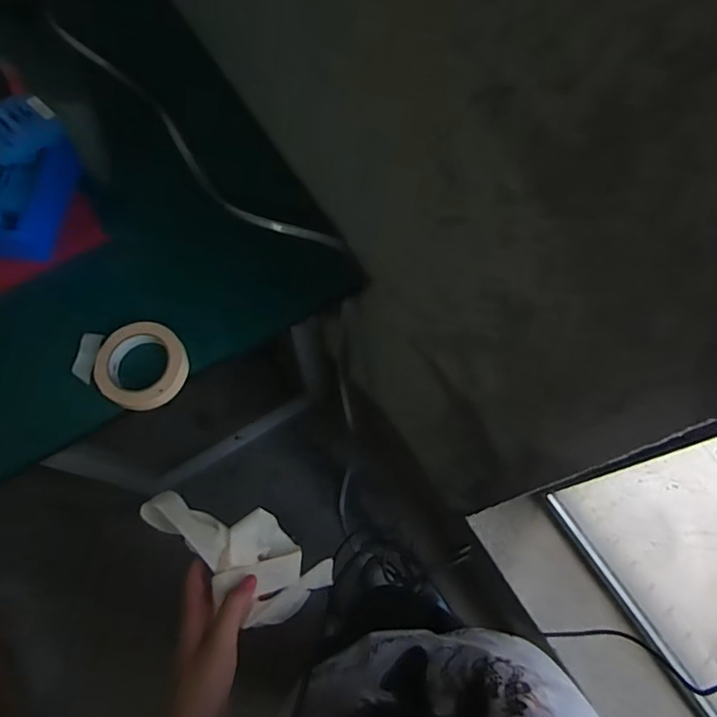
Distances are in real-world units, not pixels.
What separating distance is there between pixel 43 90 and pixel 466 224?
42.49 inches

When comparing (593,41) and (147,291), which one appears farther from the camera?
(147,291)

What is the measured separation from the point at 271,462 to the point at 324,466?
143 mm

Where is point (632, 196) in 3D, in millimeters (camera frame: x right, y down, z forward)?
(143, -84, 271)

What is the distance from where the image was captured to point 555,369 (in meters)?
0.428

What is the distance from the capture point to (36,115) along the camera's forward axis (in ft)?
2.279

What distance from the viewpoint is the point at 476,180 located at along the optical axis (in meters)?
0.390

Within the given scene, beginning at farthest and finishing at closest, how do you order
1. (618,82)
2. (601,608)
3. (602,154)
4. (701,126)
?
(601,608) → (602,154) → (618,82) → (701,126)

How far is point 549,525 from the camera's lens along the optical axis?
99.2 cm

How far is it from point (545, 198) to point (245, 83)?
2.194 feet

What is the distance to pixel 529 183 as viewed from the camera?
1.111 feet

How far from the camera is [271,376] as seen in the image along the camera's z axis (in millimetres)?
1446

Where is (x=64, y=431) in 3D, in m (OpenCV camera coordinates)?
(-0.371, 0.093, 0.658)

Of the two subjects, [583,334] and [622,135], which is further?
[583,334]

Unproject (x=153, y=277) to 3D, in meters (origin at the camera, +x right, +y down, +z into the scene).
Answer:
(-0.299, -0.118, 0.758)

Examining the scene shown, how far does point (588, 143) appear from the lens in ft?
0.911

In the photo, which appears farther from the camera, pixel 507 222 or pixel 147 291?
pixel 147 291

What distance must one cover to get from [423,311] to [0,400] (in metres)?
0.537

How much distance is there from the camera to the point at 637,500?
100.5cm

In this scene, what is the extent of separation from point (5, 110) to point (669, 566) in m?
1.303

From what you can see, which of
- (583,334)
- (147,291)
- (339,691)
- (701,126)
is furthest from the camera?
(147,291)

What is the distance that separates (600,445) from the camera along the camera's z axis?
427 mm

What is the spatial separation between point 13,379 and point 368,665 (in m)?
0.541
